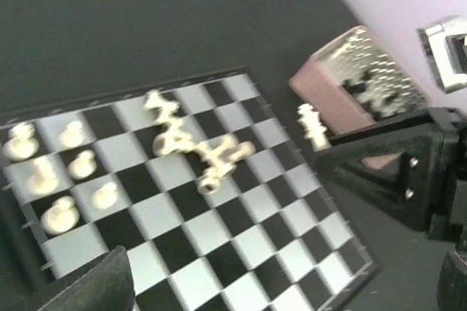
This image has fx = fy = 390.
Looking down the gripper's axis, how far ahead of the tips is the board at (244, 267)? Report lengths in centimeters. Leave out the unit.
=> 18.1
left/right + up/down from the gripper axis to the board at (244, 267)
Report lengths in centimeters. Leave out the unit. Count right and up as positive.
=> [-3.7, -16.9]
